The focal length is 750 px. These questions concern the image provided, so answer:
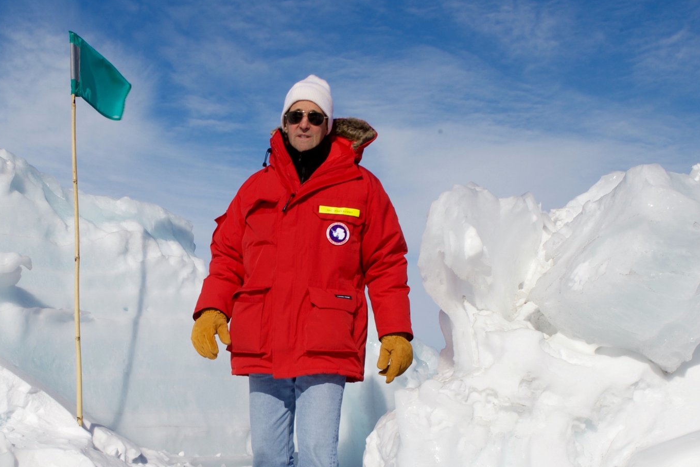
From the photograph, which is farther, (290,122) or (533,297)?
(290,122)

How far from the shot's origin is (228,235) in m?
2.95

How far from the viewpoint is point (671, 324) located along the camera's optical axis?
6.48 feet

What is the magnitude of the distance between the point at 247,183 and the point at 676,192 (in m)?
1.55

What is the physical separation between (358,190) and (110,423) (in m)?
1.77

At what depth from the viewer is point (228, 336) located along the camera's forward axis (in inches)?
111

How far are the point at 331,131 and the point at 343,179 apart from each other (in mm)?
247

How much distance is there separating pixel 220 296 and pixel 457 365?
98 centimetres

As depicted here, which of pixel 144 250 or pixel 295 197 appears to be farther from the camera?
pixel 144 250

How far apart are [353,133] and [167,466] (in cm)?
162

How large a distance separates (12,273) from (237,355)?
1.32 metres

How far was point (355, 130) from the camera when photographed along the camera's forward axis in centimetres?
291

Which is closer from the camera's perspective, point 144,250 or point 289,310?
point 289,310

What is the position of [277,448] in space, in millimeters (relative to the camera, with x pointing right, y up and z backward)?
(-276, -815, -2769)

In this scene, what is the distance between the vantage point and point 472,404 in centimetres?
213

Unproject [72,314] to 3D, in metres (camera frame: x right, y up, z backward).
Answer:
(-1.41, -0.40, -3.66)

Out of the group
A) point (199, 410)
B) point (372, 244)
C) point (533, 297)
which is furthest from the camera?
point (199, 410)

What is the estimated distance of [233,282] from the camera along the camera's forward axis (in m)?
2.92

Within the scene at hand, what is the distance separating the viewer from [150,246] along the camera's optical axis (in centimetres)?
443

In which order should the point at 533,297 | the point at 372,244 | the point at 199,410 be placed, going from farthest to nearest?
the point at 199,410 > the point at 372,244 > the point at 533,297

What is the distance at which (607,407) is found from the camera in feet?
6.71

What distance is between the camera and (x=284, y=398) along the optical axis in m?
2.78

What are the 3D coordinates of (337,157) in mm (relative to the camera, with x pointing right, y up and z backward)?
(-48, 272, -2774)
